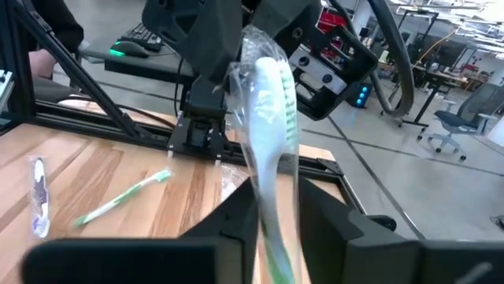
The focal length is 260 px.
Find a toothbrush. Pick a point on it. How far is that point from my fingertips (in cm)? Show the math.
Where the fingertips would meet: at (277, 186), depth ≈ 10.9 cm
Toothbrush: at (160, 177), depth ≈ 49.6 cm
Ahead = object depth - fingertip depth = 49.6 - 10.9 = 38.7 cm
Right of the fingertips ≈ -18.9 cm
Down from the fingertips ≈ 4.7 cm
Total distance = √(ahead² + right² + down²) = √(38.7² + (-18.9)² + 4.7²) = 43.3 cm
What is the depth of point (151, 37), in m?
1.069
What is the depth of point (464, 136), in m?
5.129
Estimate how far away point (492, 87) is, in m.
3.823
